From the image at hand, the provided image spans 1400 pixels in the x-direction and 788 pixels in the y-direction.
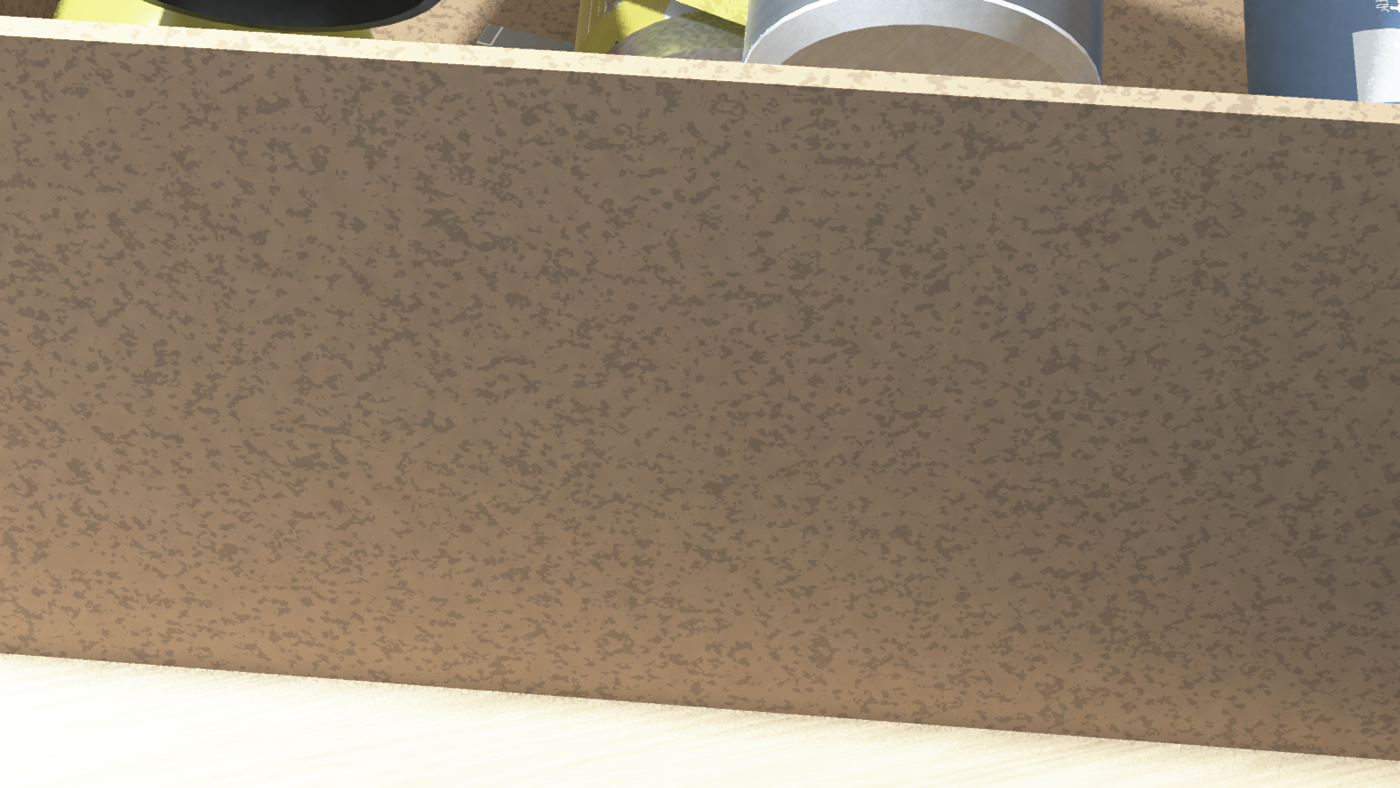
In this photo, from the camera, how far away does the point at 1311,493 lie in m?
0.508

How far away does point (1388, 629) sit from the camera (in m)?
0.534

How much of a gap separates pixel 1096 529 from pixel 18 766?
0.224 metres

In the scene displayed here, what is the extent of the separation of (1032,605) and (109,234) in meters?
0.191

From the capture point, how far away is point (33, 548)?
21.85 inches

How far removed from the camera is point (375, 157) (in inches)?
18.45

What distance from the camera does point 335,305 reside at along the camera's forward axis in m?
0.496

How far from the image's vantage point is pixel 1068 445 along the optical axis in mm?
505

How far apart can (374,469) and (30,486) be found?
0.071 meters

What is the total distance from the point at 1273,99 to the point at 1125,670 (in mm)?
147

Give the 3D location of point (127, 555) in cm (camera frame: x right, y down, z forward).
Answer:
(-11.5, 3.3, 55.4)

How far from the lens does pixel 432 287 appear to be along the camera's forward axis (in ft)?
1.608

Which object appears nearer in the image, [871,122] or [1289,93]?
[871,122]

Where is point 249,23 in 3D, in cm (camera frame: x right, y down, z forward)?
(-9.9, -8.1, 60.1)

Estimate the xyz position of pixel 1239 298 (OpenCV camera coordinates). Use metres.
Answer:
(0.093, -0.016, 0.474)

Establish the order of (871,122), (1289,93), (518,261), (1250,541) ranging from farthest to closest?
(1289,93), (1250,541), (518,261), (871,122)

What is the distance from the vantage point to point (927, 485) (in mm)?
516

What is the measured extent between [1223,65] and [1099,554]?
0.227m

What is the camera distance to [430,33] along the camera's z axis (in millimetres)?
719

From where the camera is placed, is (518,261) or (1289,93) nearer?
(518,261)

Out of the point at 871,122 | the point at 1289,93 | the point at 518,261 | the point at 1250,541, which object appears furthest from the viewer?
the point at 1289,93

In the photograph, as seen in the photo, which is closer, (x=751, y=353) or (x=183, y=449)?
(x=751, y=353)
